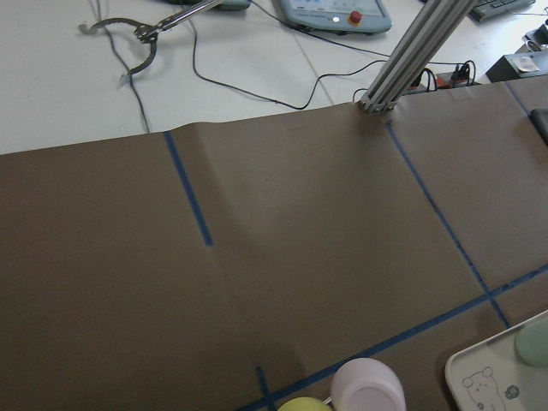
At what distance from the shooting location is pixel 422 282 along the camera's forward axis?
0.607m

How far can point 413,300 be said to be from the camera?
0.589m

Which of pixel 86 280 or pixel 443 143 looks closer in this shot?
pixel 86 280

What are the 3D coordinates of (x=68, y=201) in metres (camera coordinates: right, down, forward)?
(-0.263, -0.008, 0.509)

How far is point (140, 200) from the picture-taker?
1.765 feet

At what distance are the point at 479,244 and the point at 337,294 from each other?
11.39 inches

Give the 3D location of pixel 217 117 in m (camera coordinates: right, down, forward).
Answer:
(-0.108, -0.173, 0.765)

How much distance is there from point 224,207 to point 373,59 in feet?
2.094

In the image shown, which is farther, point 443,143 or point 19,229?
point 443,143

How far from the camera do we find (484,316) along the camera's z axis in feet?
2.008

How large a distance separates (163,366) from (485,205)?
602 millimetres

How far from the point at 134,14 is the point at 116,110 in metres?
0.253

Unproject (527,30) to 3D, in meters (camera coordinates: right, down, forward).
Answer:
(0.812, -0.571, 1.272)

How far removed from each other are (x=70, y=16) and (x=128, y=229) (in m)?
0.519

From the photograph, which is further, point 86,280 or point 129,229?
point 129,229

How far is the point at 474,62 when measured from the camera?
110.3 centimetres

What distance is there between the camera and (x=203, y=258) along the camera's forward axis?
52.7 cm

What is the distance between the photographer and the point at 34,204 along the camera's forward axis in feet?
1.625

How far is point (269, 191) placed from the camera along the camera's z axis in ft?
1.974

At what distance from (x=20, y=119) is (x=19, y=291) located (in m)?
0.334

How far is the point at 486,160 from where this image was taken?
776mm

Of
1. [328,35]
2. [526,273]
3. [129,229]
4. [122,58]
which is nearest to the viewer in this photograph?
[129,229]

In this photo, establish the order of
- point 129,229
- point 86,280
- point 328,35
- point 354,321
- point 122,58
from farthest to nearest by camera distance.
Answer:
point 328,35 > point 122,58 > point 354,321 > point 129,229 > point 86,280
